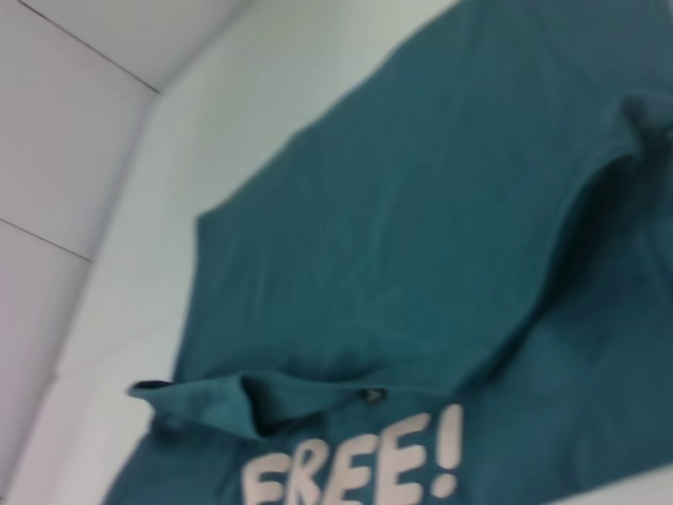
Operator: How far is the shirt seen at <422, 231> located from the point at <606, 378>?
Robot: 18.4cm
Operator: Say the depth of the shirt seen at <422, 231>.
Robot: 45.5cm from the camera.
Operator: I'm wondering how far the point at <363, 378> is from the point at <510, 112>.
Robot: That's roughly 20.8cm.
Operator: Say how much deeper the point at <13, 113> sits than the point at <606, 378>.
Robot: By about 74.5cm.
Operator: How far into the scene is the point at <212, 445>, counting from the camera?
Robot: About 51.8cm.
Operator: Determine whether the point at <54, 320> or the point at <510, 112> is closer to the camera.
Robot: The point at <510, 112> is closer to the camera.
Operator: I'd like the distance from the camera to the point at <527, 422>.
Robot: Maybe 32.1cm.
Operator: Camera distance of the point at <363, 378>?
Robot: Estimated at 42.0cm.
